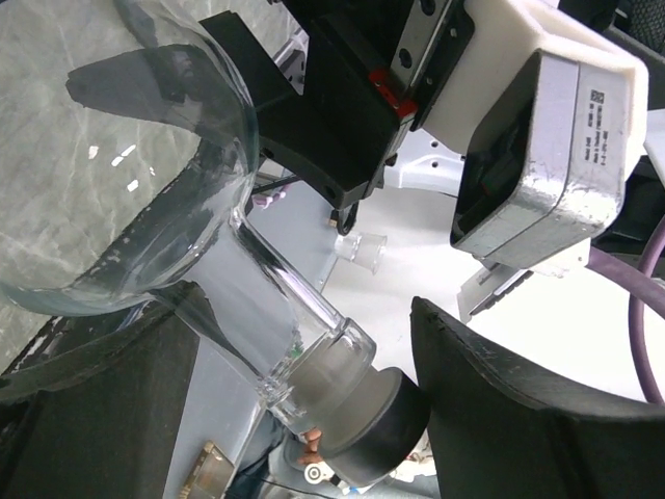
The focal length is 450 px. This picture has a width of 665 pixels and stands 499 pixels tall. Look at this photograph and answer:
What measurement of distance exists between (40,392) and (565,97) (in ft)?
0.38

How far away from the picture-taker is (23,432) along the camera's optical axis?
60 millimetres

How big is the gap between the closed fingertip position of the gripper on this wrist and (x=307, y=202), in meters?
0.56

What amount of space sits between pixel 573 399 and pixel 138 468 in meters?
0.09

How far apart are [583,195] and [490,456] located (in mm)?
56

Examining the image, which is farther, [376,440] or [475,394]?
[376,440]

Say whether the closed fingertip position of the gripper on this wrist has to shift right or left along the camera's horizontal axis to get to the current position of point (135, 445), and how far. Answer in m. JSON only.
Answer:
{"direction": "left", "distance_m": 0.034}

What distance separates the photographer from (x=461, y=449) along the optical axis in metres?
0.09

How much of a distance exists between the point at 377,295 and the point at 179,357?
1244 mm

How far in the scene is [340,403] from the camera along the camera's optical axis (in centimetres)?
11.2

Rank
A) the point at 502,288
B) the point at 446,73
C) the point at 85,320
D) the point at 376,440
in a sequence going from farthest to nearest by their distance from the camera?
1. the point at 502,288
2. the point at 85,320
3. the point at 446,73
4. the point at 376,440

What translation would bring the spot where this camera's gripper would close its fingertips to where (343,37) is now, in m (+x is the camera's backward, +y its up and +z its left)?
(-0.004, 0.091, -0.013)

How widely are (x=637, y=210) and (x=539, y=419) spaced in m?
0.40

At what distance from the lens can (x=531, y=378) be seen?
8.1cm

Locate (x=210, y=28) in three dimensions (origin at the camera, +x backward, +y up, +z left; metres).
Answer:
(-0.194, 0.096, 0.053)

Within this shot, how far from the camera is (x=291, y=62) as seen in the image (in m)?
0.49

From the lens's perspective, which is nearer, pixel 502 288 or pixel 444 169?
pixel 444 169

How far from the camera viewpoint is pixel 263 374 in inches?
4.75

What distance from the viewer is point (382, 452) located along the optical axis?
10.8 cm

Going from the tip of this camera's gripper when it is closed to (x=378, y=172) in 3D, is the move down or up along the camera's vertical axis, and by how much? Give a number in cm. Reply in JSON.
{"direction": "up", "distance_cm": 4.9}

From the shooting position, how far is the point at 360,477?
11.1 centimetres

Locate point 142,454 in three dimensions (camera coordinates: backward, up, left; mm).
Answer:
(-100, -47, 43)

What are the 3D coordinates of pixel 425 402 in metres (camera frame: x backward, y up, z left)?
(-0.119, -0.041, -0.025)

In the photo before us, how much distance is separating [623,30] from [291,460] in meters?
1.05

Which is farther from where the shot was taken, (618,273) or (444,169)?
(444,169)

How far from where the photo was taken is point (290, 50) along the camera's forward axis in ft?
1.63

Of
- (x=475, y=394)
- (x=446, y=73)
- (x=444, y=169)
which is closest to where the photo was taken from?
(x=475, y=394)
